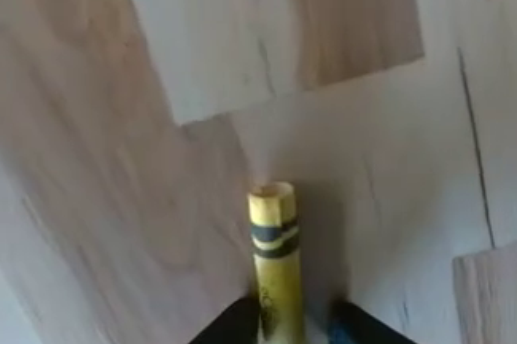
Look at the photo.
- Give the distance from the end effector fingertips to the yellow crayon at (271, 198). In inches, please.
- 1.4 inches
